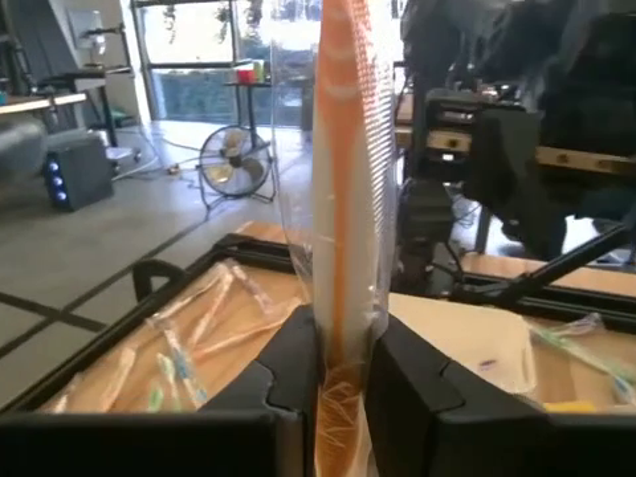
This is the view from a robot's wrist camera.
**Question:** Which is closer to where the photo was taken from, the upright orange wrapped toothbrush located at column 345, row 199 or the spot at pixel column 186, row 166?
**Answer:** the upright orange wrapped toothbrush located at column 345, row 199

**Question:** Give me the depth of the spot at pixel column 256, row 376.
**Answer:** 6.7cm

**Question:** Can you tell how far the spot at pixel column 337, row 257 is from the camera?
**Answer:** 8.8cm

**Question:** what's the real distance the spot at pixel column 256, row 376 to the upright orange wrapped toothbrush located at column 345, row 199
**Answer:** 3.8cm

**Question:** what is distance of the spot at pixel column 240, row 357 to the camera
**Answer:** 58.0cm

